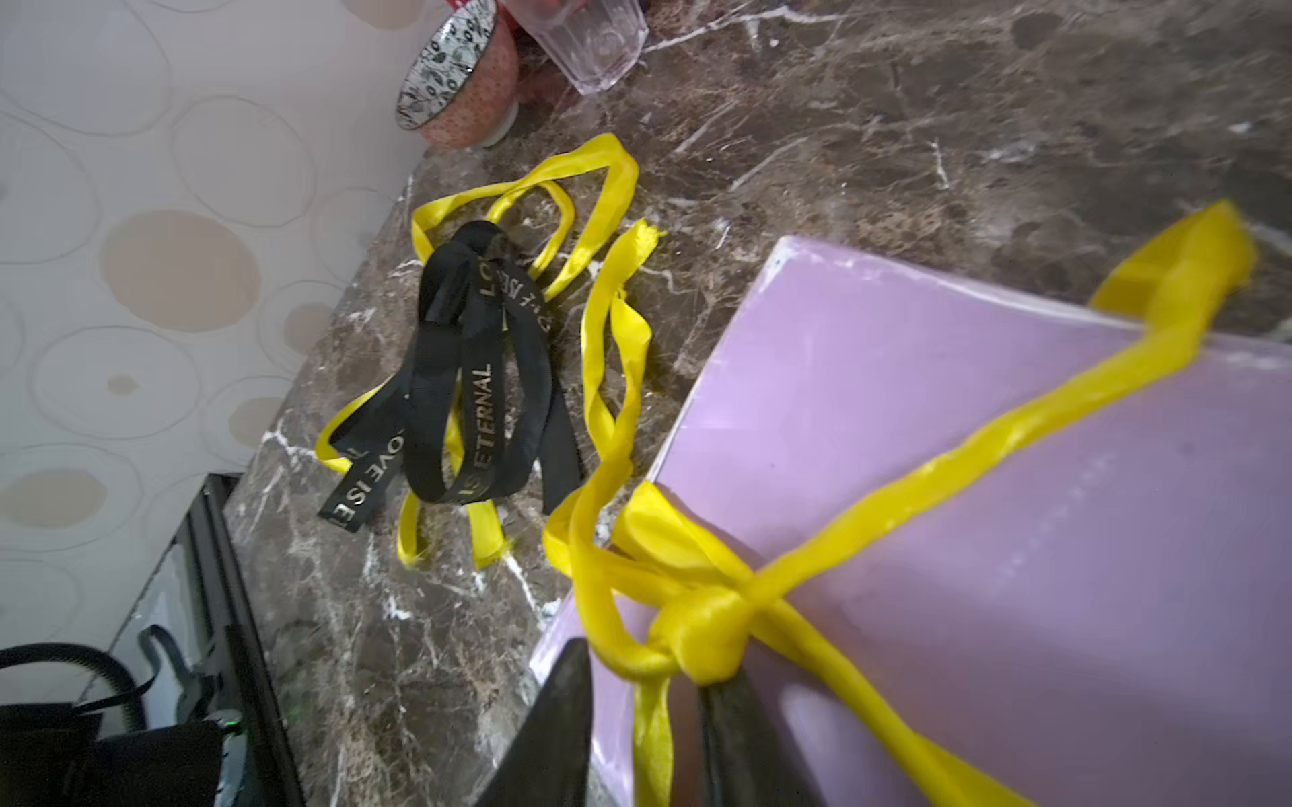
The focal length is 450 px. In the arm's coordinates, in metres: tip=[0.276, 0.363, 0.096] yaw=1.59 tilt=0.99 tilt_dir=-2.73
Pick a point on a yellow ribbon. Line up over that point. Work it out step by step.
Yellow ribbon: pixel (697, 630)
Spot straight below the gripper: (645, 657)
Offset right in the picture ≈ 0.018 m
Offset up in the picture ≈ 0.006 m
Picture right, in the arm's axes = (cos(yaw), sin(yaw)) = (cos(1.59), sin(1.59)) = (-0.019, 1.000)
Picture up, in the arm's axes = (-sin(yaw), cos(yaw)) = (-1.000, -0.019)
Move = offset right * picture right + offset up * picture up = 0.018 * (-0.019, 1.000) + 0.006 * (-1.000, -0.019) = (-0.006, 0.018) m
New position = tip + move = (0.276, 0.363) + (-0.006, 0.018) = (0.270, 0.381) m
Length of the move = sqrt((-0.006)^2 + 0.018^2) = 0.019 m
Lined up already (within 0.02 m)? 0.019 < 0.02, so yes
